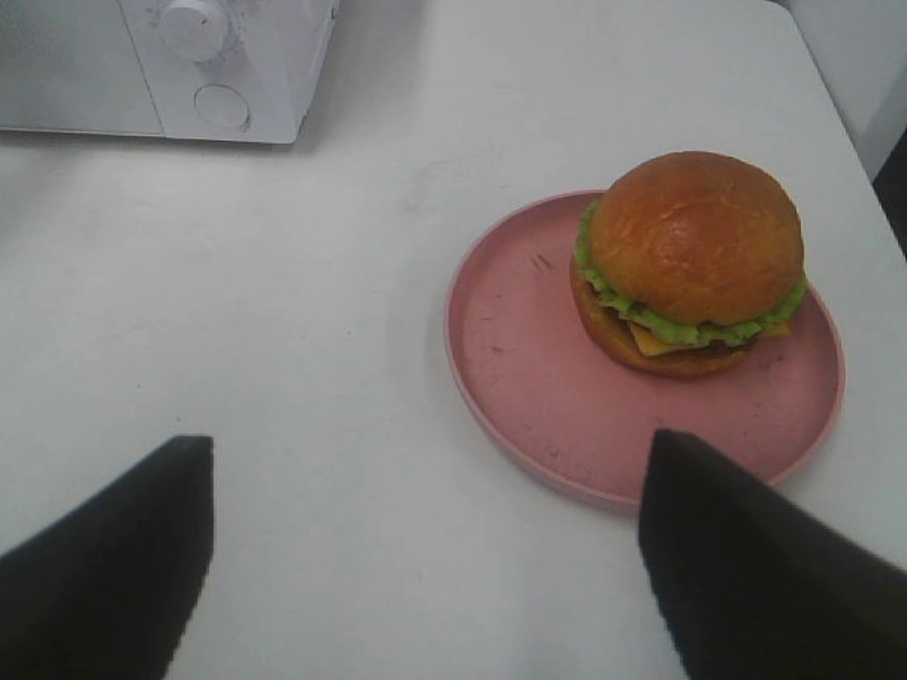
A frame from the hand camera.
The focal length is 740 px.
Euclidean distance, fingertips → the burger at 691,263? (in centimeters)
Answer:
27 cm.
